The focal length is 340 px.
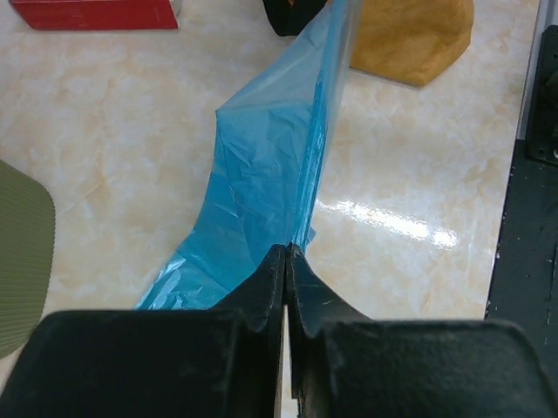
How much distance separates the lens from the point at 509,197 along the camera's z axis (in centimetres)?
39.7

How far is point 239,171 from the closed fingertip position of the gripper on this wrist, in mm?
82

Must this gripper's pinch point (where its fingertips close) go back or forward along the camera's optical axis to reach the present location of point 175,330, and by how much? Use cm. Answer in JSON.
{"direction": "back", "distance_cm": 11.6}

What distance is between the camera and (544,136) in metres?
0.41

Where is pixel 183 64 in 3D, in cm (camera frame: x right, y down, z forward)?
(-12.6, -18.4, 42.7)

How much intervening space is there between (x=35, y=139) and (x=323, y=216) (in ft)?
1.14

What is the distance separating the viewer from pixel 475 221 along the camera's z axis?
15.33 inches

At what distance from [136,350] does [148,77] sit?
1.488 ft

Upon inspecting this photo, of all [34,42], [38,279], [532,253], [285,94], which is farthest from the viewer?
[34,42]

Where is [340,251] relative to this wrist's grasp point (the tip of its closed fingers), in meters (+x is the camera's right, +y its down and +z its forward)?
(0.062, 0.027, 0.227)

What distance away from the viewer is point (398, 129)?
1.361ft

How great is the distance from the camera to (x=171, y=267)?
14.17 inches

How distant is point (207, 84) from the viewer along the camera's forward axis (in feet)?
1.38

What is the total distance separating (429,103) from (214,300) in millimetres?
349

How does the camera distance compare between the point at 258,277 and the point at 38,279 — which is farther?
the point at 38,279

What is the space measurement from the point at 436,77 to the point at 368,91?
0.09 metres

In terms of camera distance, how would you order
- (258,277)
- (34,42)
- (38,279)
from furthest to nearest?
(34,42) → (38,279) → (258,277)

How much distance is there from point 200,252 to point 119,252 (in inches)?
3.51

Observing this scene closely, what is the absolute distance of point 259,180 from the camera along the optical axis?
202 mm

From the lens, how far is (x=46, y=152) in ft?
1.28

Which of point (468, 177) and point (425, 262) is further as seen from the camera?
point (468, 177)

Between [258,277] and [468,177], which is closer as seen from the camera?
[258,277]

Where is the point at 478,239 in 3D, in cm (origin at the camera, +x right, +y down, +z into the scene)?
(22.1, 3.4, 38.4)

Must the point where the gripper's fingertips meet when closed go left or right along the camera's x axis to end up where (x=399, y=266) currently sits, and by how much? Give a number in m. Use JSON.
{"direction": "right", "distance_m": 0.127}

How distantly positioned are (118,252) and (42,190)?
10.7 centimetres

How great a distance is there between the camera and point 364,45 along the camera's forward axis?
0.39 m

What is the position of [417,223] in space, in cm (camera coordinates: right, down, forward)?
(15.2, 1.6, 38.7)
